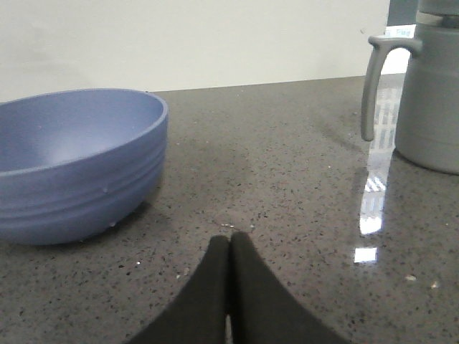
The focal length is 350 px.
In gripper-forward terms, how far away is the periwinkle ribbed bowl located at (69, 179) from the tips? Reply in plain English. The forward distance from the fingertips along the approach axis to the periwinkle ribbed bowl is 0.071 m.
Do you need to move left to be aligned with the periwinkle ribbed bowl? Yes.
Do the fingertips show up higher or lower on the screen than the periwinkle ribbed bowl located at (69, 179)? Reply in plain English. In the photo, the fingertips appear lower than the periwinkle ribbed bowl located at (69, 179).
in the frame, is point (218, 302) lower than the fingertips Yes.
